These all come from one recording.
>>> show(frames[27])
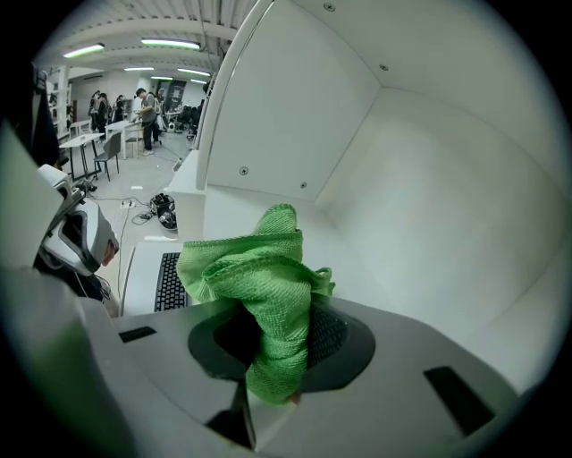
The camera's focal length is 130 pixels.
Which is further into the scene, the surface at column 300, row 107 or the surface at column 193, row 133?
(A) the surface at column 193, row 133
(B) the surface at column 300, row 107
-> (A) the surface at column 193, row 133
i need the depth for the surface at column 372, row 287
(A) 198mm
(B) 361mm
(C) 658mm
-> (A) 198mm
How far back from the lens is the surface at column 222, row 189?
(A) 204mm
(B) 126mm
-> (A) 204mm
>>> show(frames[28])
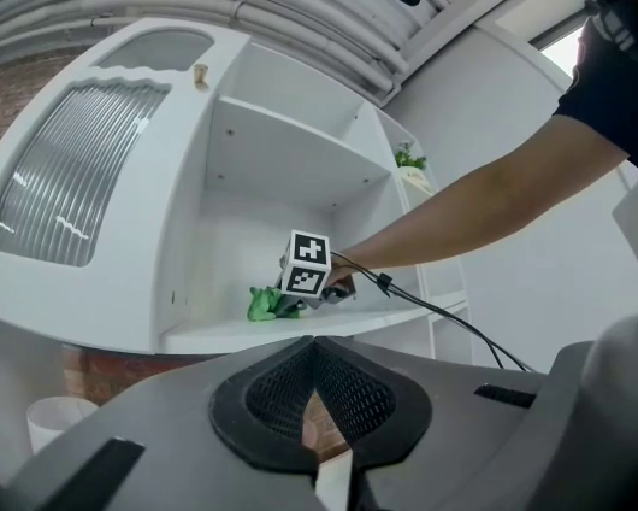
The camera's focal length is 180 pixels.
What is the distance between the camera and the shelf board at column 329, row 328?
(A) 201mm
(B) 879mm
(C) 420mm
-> (A) 201mm
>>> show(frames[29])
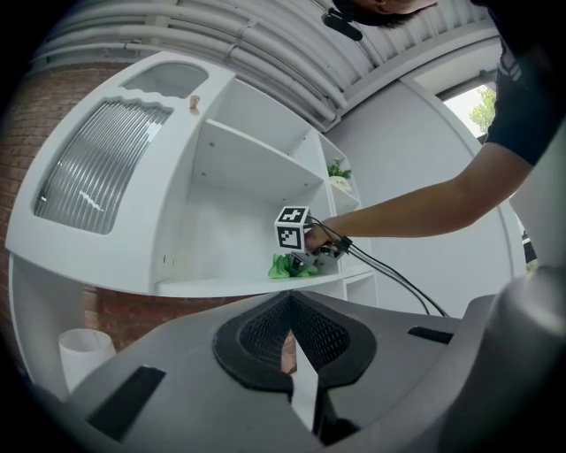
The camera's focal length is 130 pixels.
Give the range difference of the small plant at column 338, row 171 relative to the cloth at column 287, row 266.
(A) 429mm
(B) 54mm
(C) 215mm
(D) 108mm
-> (C) 215mm
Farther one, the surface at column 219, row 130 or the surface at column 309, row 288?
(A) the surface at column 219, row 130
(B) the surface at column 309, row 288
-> (B) the surface at column 309, row 288
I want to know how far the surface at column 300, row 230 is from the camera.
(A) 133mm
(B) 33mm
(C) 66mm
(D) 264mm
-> (D) 264mm
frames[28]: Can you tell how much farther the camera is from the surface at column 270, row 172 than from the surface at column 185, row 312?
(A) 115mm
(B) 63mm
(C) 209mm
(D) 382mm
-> (A) 115mm
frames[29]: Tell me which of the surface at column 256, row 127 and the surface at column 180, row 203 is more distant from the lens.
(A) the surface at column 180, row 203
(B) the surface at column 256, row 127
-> (B) the surface at column 256, row 127
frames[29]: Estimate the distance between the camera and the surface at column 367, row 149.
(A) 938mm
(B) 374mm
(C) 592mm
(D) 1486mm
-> (A) 938mm
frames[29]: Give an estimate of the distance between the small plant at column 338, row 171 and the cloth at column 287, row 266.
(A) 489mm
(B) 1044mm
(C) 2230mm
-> (A) 489mm
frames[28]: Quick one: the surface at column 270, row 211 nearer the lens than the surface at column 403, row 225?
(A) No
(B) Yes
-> (A) No
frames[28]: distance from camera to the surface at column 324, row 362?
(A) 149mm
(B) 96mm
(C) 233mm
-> (B) 96mm
